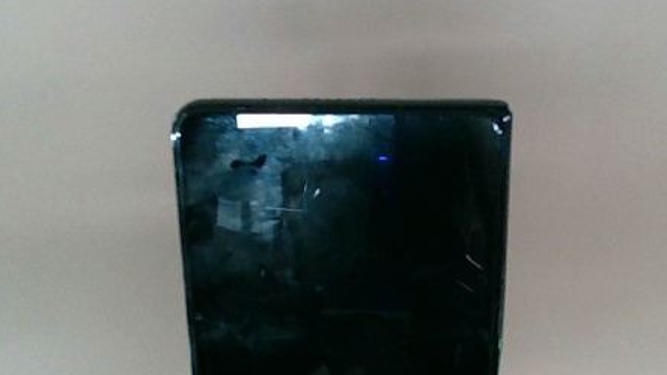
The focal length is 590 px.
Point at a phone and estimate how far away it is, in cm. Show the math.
Position in the image: (344, 222)
Opposite edges: (188, 325), (500, 325)
Apparent span = 500 - 188 = 312 px
Physical span ≈ 6.7 cm
Distance from the camera = focal length · physical span / apparent span = 590 · 6.7 / 312 = 12.7 cm
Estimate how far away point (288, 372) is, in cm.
12.8
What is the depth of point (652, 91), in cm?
33.5
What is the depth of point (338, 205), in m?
0.120
